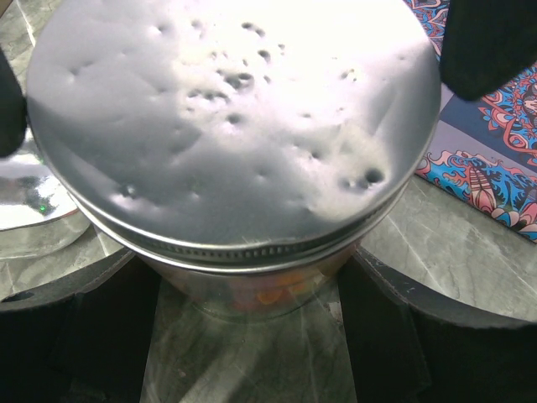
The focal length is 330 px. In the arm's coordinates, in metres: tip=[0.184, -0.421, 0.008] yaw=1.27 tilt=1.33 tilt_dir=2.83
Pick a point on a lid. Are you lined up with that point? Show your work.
Lid: pixel (233, 125)
Where the gripper would land if it went straight down: (254, 242)
Error right in the image ≈ -0.003 m
Error up in the image ≈ -0.010 m, after correcting for the viewing angle (in raw pixels, the point is above the landing spot)
Image right, in the arm's axes = (cos(yaw), sin(yaw)) = (cos(1.27), sin(1.27)) = (0.296, 0.955)
Image up, in the arm's axes = (-sin(yaw), cos(yaw)) = (-0.955, 0.296)
Move = error right × image right + error up × image up = -0.003 × (0.296, 0.955) + (-0.010) × (-0.955, 0.296) = (0.009, -0.006) m
Goal = tip + move = (0.184, -0.421) + (0.009, -0.006) = (0.193, -0.427) m
Length of the move = √(0.009² + (-0.006)²) = 0.011 m
Lined up (within 0.02 m)? 0.011 < 0.02, so yes
